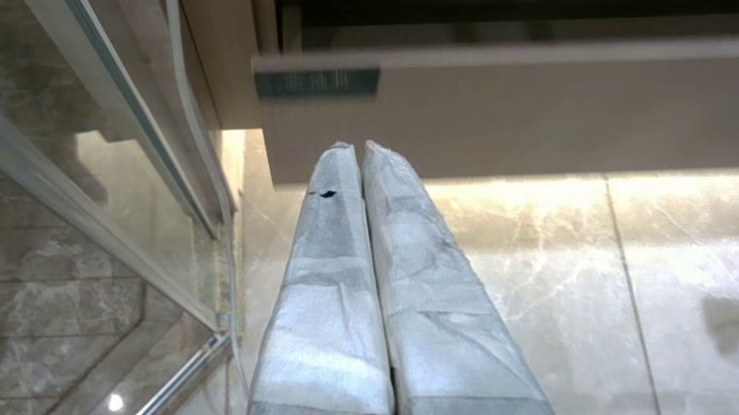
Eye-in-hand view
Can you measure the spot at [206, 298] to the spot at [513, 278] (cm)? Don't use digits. Forty-six centimetres
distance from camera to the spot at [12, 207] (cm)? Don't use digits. Eighty-three centimetres
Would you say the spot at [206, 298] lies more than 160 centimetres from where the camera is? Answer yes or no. No
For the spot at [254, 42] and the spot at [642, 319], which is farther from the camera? The spot at [642, 319]
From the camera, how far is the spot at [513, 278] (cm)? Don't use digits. Ninety-one centimetres
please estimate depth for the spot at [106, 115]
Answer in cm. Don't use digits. Thirty-six centimetres
